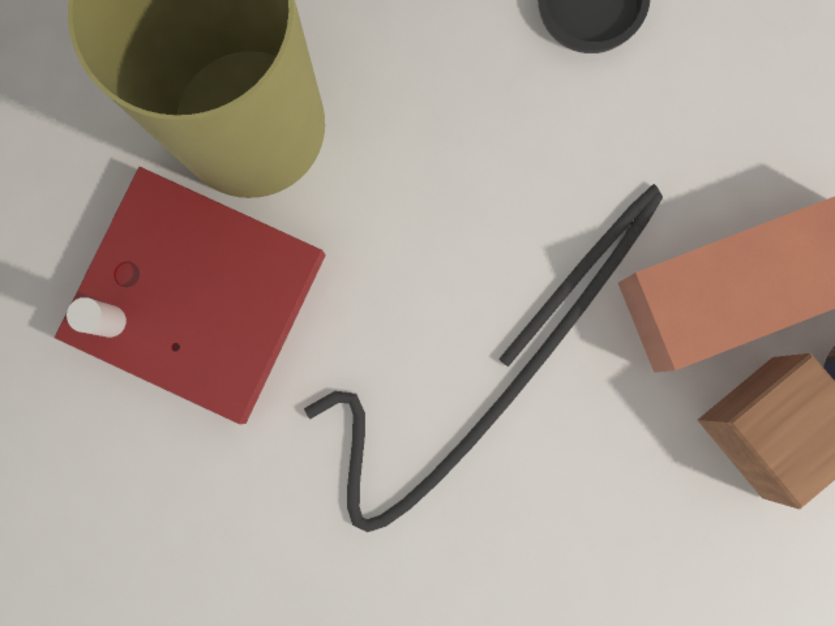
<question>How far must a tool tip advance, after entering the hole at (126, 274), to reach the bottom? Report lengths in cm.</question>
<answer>0.4</answer>
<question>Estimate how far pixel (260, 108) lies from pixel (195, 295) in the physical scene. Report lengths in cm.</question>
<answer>12.9</answer>
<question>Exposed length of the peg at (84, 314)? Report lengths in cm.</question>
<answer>3.5</answer>
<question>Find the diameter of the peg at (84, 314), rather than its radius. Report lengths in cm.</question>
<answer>1.5</answer>
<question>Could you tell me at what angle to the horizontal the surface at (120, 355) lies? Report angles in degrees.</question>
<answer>0</answer>
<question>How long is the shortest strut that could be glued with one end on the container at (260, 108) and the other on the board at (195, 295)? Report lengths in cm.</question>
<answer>0.6</answer>
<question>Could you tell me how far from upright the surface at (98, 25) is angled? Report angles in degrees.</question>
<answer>1</answer>
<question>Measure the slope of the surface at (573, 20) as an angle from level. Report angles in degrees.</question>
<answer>0</answer>
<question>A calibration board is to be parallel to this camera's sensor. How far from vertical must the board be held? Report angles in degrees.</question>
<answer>85</answer>
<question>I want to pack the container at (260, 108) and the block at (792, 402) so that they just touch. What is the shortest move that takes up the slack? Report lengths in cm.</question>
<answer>22.5</answer>
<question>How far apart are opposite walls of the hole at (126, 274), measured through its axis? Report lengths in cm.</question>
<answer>1.2</answer>
